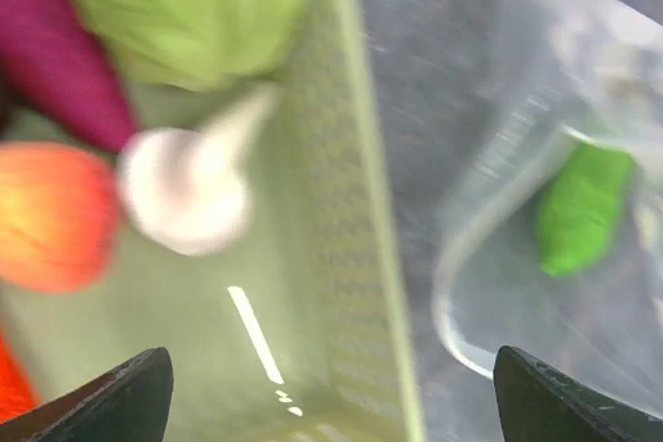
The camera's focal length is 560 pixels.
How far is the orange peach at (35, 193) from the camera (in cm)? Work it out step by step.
Physical span ≈ 5.6 cm
Edges: (15, 282), (48, 143)
Span in pixels = √((48 − 15)² + (282 − 143)²) = 143 px
Depth = focal length × physical span ÷ span in pixels = 560 × 5.6 ÷ 143 = 21.9 cm
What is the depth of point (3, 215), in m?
0.203
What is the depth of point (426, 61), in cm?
34.3
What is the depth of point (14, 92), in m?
0.222
